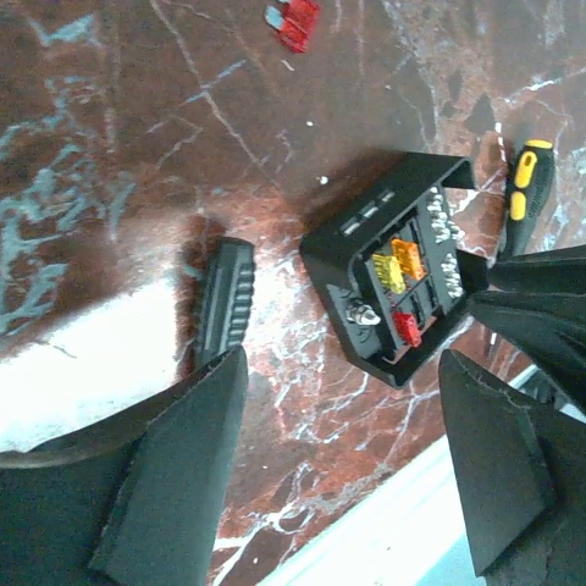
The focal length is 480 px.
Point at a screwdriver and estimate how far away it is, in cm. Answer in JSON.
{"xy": [529, 183], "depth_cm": 29.8}
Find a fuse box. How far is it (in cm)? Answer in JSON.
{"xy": [382, 263], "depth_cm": 20.8}
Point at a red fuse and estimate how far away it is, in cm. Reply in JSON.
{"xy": [296, 21], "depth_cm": 17.4}
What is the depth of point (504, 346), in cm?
38.1
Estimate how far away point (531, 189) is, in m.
0.300
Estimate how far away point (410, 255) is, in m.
0.209
